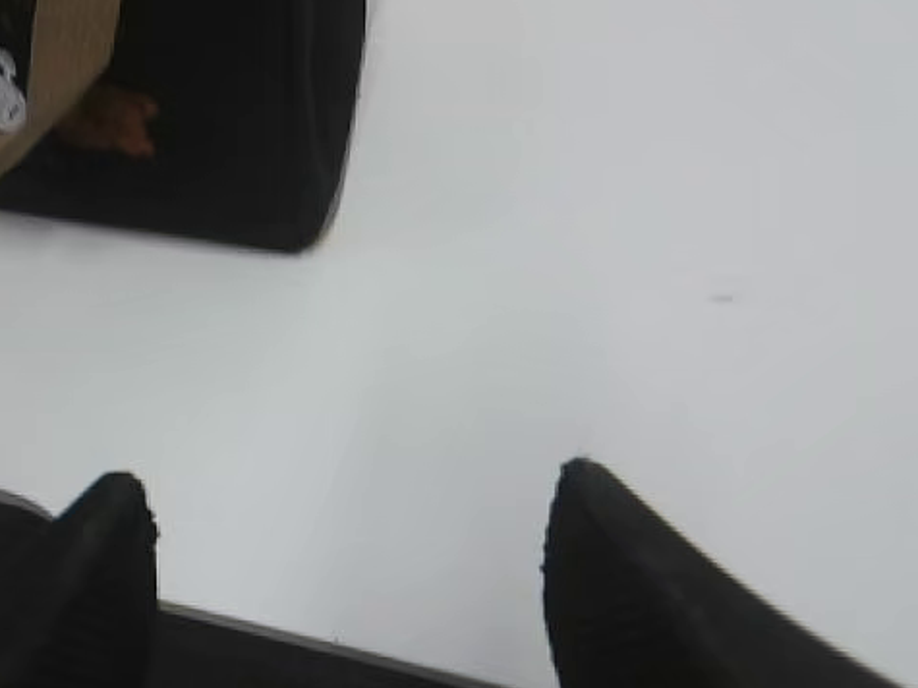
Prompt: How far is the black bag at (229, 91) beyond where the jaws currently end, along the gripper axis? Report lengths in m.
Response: 0.245m

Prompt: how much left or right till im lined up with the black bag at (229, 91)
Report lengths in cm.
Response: 4.0cm left

